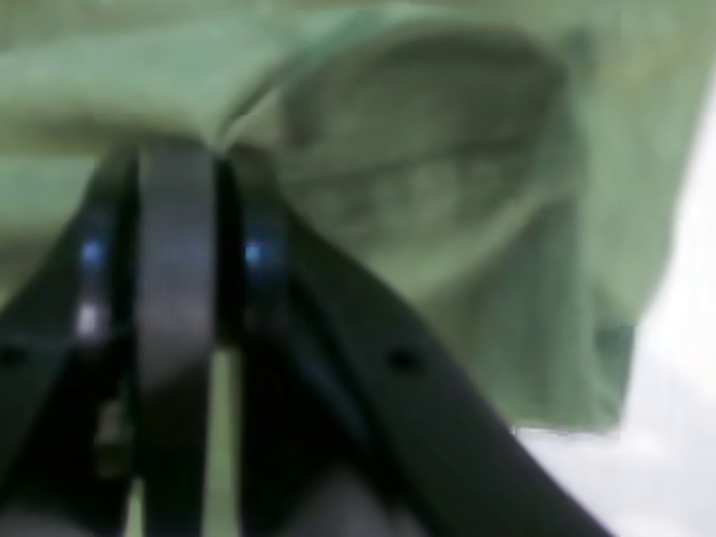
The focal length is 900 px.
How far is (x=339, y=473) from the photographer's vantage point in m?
0.083

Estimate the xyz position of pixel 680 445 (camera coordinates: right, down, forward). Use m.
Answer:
(0.061, 0.035, 0.188)

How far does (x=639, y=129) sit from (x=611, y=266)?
0.071 feet

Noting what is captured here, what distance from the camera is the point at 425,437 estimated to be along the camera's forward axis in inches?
2.96

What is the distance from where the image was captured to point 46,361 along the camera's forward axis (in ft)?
0.261

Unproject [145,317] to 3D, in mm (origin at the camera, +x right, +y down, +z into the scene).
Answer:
(-21, 5, 87)

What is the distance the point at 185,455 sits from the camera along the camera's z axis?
90 mm

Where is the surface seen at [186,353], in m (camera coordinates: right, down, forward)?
(-0.017, 0.008, 0.087)

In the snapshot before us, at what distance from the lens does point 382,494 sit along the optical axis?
0.240 feet

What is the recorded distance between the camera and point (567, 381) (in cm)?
15.3

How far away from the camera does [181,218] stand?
9.2 cm

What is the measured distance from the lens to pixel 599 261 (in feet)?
0.498

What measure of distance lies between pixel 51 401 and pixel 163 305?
0.59 inches

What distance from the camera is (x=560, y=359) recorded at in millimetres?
152
